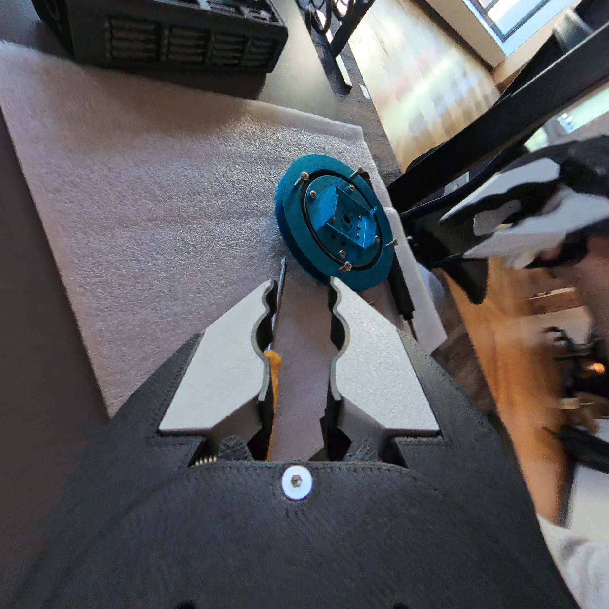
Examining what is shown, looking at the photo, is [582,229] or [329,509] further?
[582,229]

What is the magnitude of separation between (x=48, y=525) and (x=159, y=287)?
0.108m

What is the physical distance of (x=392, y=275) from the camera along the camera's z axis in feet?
0.836

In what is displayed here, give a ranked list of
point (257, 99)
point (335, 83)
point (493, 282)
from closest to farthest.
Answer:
point (257, 99)
point (335, 83)
point (493, 282)

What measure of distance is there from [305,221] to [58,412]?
0.167 meters

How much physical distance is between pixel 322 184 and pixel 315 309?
99 mm

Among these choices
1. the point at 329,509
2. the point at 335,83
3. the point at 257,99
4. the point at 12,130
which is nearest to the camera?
the point at 329,509

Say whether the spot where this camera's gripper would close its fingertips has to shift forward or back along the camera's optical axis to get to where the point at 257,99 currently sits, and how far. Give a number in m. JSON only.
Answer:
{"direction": "forward", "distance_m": 0.080}

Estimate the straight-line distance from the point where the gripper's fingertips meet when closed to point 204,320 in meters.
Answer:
0.064

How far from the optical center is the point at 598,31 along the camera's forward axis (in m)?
0.379

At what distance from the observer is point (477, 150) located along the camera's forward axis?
0.521m

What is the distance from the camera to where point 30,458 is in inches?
4.06

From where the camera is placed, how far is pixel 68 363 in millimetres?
117

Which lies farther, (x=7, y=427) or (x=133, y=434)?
(x=7, y=427)

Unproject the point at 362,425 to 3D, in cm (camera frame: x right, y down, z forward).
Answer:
(1.5, 3.1, 6.6)

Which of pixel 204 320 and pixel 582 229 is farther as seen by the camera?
pixel 582 229

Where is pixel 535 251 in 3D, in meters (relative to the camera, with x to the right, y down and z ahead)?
(0.192, -0.044, 0.212)

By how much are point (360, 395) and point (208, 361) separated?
48mm

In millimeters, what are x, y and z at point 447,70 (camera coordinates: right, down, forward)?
(1866, -3062, 3344)

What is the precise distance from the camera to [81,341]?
0.121 metres

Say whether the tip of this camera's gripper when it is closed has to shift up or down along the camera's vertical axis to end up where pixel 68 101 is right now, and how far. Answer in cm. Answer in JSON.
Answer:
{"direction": "up", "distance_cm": 10.1}

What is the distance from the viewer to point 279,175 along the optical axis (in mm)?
221

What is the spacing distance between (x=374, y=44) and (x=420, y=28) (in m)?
1.634

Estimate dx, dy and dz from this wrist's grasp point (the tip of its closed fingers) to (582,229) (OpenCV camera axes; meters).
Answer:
(0.197, -0.039, 0.028)

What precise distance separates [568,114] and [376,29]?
4243 millimetres

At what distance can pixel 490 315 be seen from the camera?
219.2 centimetres

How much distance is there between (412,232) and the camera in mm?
991
